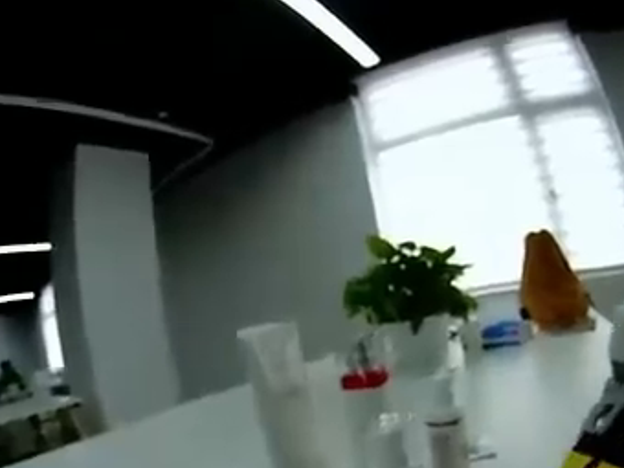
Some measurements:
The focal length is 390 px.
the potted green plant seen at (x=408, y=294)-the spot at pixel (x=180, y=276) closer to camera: potted green plant seen at (x=408, y=294)
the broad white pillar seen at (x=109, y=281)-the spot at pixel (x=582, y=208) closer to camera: spot at pixel (x=582, y=208)
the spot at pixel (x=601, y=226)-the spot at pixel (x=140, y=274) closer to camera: spot at pixel (x=601, y=226)
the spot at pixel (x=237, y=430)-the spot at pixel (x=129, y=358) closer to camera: spot at pixel (x=237, y=430)
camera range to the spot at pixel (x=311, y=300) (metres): 2.8
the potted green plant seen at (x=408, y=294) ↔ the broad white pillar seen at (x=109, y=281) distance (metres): 2.3
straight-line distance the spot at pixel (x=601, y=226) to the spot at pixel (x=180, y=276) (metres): 3.5
